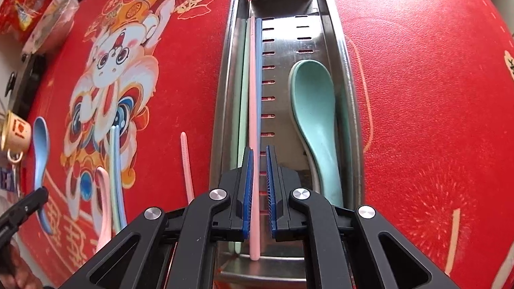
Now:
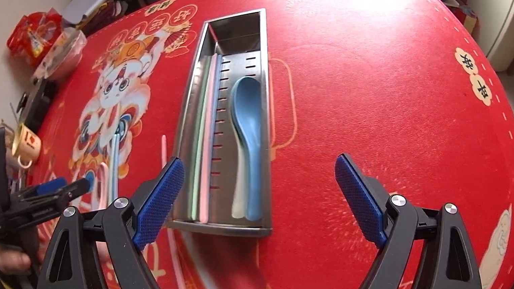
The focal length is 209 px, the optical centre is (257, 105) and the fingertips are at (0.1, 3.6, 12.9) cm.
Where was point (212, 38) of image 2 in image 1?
out of view
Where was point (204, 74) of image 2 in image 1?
[240, 44]
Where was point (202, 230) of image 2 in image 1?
[265, 284]
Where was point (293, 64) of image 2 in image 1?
[360, 42]
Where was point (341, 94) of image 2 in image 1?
[417, 90]
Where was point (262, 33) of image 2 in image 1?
out of view
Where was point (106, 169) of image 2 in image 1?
[105, 173]
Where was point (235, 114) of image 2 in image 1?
[294, 106]
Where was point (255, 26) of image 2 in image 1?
out of view
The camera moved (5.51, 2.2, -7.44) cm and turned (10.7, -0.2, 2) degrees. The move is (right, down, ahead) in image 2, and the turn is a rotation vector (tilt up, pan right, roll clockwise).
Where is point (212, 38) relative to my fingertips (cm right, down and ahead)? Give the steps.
In image 1: out of view, so can't triangulate
Estimated depth ≈ 31.2 cm
Right of the camera ≈ -7.1 cm
Down from the camera ≈ -10.5 cm
From the fingertips = (right, down, depth) - fingertips = (-7.1, -10.5, 31.2) - (0.1, 3.6, 12.9) = (-7.2, -14.1, 18.3) cm
Between the fingers? no
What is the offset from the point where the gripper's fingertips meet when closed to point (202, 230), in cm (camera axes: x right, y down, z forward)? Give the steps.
In image 1: (265, 284)
Lens distortion: too large to triangulate
Estimated depth ≈ 14.5 cm
Right of the camera ≈ -4.5 cm
Down from the camera ≈ 10.3 cm
From the fingertips = (right, down, depth) - fingertips = (-4.5, 10.3, 14.5) - (0.1, 3.6, 12.9) = (-4.6, 6.7, 1.6) cm
Between the fingers? no
